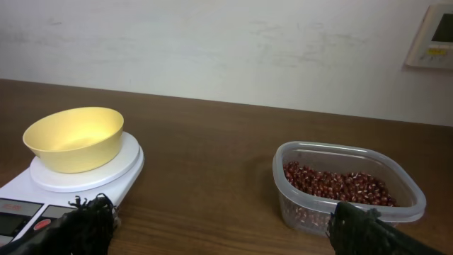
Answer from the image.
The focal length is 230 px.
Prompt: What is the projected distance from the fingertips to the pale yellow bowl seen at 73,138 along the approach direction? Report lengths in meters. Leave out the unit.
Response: 0.247

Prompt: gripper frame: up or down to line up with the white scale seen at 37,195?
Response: down

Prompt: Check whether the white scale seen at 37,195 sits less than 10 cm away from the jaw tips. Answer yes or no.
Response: No.

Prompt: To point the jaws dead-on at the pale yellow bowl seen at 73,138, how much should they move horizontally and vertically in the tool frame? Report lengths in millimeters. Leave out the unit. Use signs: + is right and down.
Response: -241, 95

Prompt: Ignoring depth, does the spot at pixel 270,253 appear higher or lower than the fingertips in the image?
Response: Lower.

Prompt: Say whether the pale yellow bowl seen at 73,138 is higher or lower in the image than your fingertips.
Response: Higher.

